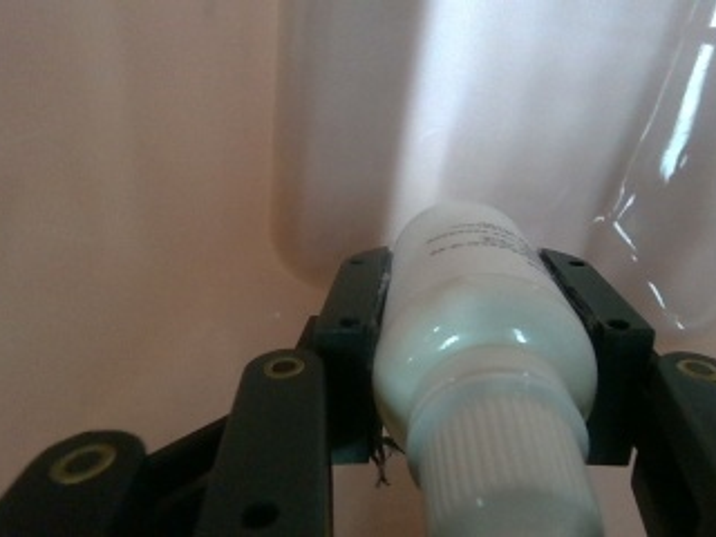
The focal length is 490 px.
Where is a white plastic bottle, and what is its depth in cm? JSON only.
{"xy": [484, 359], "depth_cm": 6.7}
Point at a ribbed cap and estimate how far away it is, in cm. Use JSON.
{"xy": [502, 464], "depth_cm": 5.5}
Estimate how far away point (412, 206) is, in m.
0.141
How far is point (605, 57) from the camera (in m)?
0.119
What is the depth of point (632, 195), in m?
0.135
